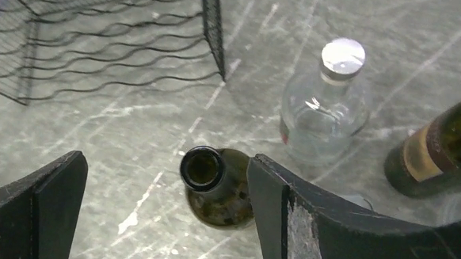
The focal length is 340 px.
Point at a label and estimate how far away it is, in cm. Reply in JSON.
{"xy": [426, 161], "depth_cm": 32.4}
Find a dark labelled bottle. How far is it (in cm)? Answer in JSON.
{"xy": [214, 167], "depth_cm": 21.4}
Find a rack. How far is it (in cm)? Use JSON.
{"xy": [95, 8], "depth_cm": 66.1}
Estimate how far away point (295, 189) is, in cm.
9.7
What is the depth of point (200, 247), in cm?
47.8
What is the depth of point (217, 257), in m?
0.47
